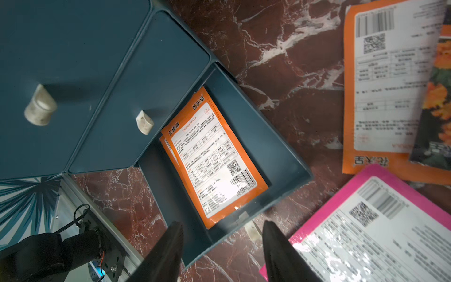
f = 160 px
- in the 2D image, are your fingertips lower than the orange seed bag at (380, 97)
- Yes
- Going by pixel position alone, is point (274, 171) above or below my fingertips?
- Above
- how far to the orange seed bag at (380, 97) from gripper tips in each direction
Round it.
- Right by 16 cm, up by 5 cm, forward by 10 cm
